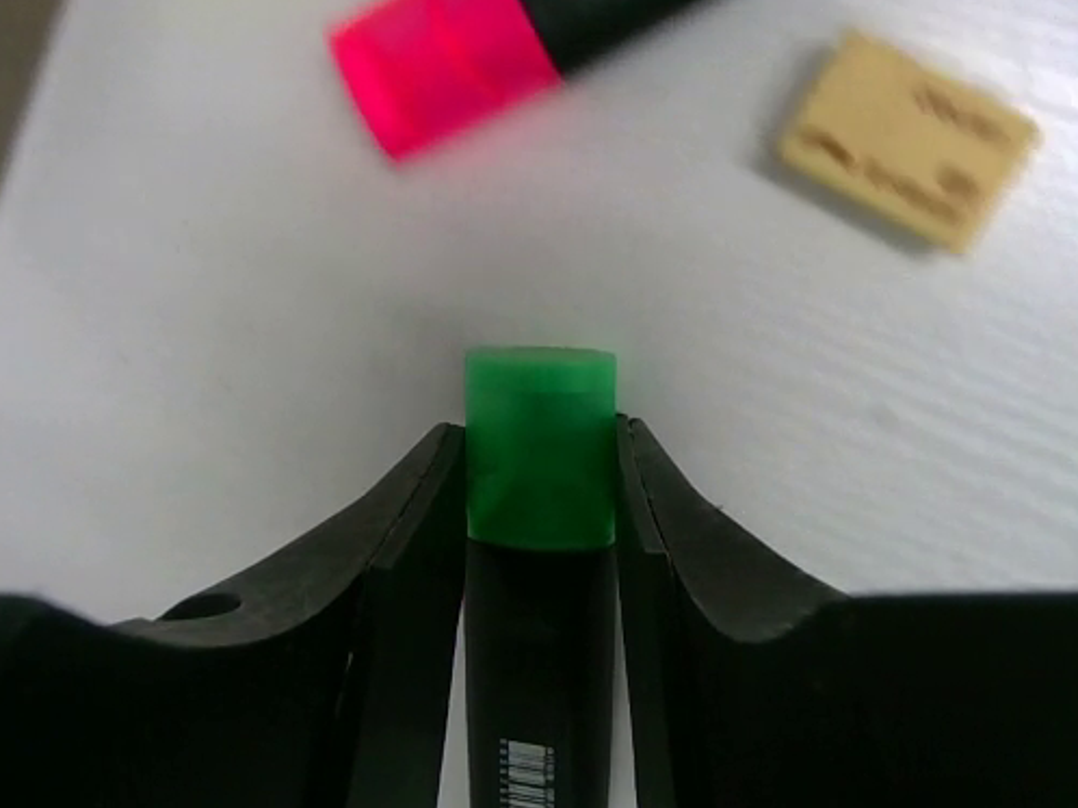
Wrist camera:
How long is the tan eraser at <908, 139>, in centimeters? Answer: 3.1 centimetres
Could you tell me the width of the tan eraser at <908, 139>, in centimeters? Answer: 2.1 centimetres
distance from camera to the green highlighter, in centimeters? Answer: 13.5 centimetres
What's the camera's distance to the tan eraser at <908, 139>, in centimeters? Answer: 12.6 centimetres
